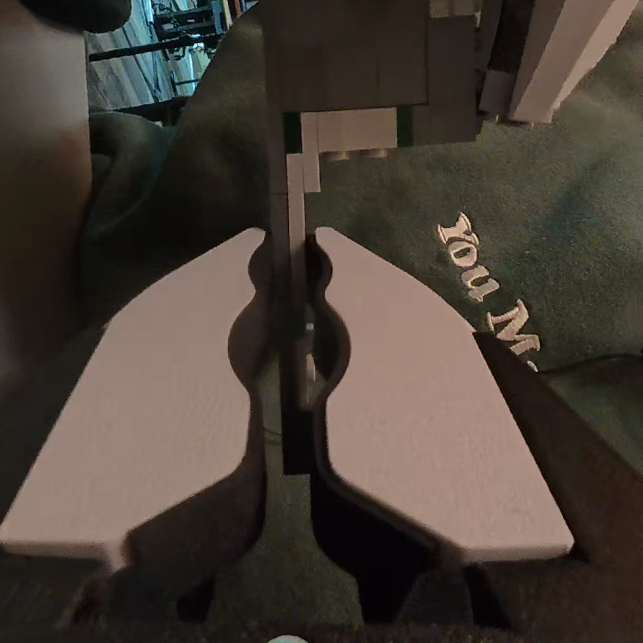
The spot at pixel (529,328) or the spot at pixel (486,468): which one is nearer the camera?
=> the spot at pixel (486,468)
Check if the spot at pixel (131,457) is closer to camera than the spot at pixel (549,370). Answer yes or no.
=> yes
At what distance from the camera does the spot at pixel (166,506) appear?
=> 6.7 cm
Distance of the spot at pixel (310,408) from the lens?
=> 12.9 cm
In the actual world, the spot at pixel (529,328) is how far from the spot at pixel (549,370)?
=> 1.7 cm
Tell me the distance from the camera to the spot at pixel (365,531).
=> 7.1 cm
Taking depth into account, what's the distance between the spot at pixel (365,531) and the spot at pixel (310,408)?
=> 5.8 cm
